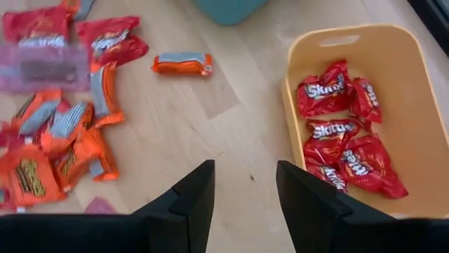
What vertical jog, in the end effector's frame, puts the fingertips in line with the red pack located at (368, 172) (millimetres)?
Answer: down 87 millimetres
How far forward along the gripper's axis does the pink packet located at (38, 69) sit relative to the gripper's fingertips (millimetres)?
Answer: 201 millimetres
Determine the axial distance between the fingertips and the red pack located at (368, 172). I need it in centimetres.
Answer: 13 centimetres
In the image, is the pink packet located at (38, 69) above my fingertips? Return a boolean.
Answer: true
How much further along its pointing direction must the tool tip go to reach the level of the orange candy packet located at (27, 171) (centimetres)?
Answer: 13 centimetres
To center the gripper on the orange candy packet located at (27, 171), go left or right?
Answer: left
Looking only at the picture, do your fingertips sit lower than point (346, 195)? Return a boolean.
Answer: false
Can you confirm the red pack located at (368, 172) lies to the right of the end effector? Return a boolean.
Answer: true
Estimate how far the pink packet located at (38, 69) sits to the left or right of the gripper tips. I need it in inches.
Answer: left 10 inches
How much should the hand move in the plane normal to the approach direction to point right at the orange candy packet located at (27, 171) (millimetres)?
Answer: left 238 millimetres, down 80 millimetres
